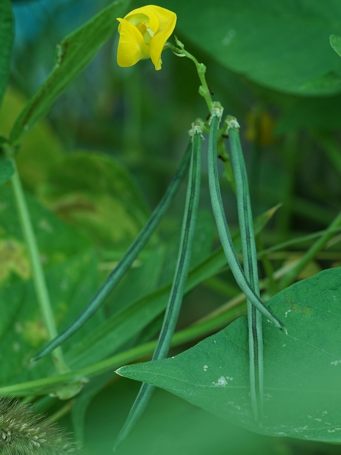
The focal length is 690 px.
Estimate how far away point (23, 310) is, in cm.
26.7
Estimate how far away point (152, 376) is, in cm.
16.6
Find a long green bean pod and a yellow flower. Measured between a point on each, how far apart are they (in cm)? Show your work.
Long green bean pod: pixel (177, 280), depth ≈ 19.0 cm
Yellow flower: pixel (144, 35), depth ≈ 18.0 cm
Offset across the image ≈ 6.5 cm
Depth offset = 19.0 - 18.0 = 1.0 cm
Distance = sqrt(offset across the image^2 + depth offset^2) = sqrt(6.5^2 + 1.0^2) = 6.6 cm
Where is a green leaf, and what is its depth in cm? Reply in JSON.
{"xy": [146, 310], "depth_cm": 22.6}
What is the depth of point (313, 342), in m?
0.176
